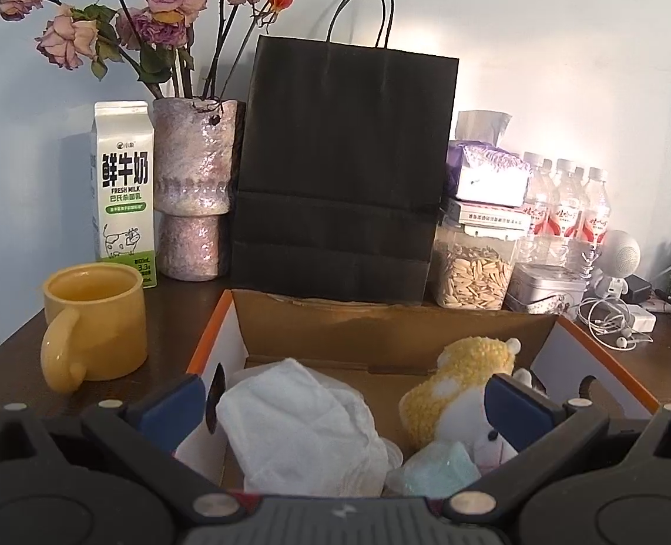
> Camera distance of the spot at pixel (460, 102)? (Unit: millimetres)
603mm
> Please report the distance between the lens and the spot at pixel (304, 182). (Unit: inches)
20.9in
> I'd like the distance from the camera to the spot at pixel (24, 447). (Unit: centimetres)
7.3cm
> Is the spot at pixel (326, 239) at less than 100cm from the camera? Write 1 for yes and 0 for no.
1
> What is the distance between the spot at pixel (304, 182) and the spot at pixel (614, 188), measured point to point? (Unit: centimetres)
53.9cm
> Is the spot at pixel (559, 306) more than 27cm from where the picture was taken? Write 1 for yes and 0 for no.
1
